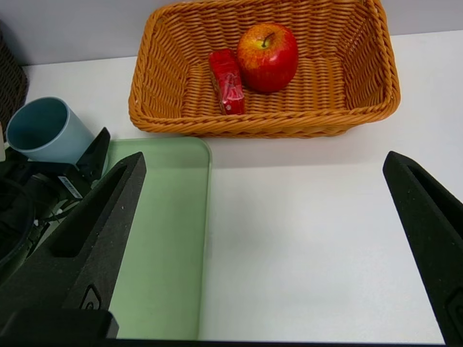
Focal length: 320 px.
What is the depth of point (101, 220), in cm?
8.8
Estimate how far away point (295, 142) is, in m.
0.42
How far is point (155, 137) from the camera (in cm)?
44.8
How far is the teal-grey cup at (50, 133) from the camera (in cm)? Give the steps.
True size ≈ 8.1 cm
Edges: (18, 110), (80, 156)
Size in the image = √((80 - 18)² + (156 - 110)²) = 77 px
Depth = focal length × true size / size in the image = 320 × 8.1 / 77 = 33.7 cm
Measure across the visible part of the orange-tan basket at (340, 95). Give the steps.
True size ≈ 29.5 cm
Edges: (135, 68), (395, 68)
Size in the image = 395 - 135 = 260 px
